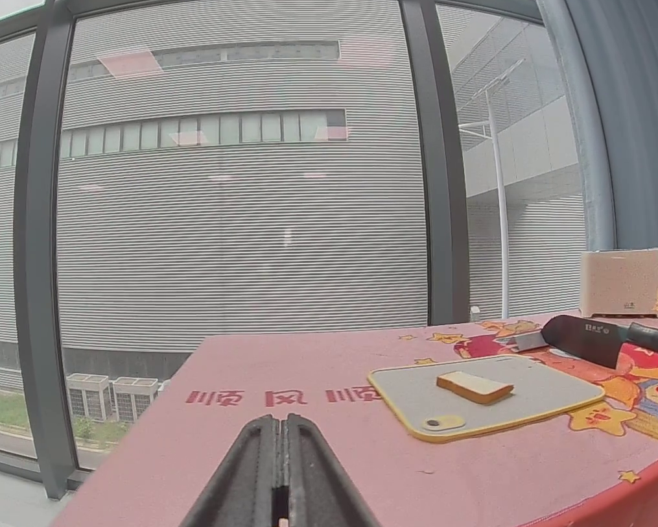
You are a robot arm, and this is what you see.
[request] What's the distance to the spot at pixel (x=239, y=139) from the camera position?
(A) 1125 mm (B) 1916 mm
[reply] A
[request] Compute the depth of the spot at pixel (x=14, y=453) in camera coordinates.
(A) 972 mm (B) 512 mm
[reply] A
[request] I'd like to know the distance between the spot at pixel (x=410, y=144) and the spot at pixel (x=14, y=453).
(A) 1059 mm (B) 2117 mm (C) 529 mm
[reply] B
[request] Would you say the spot at pixel (x=113, y=309) sits under 500 mm away from the camera?
(A) No (B) Yes
[reply] A
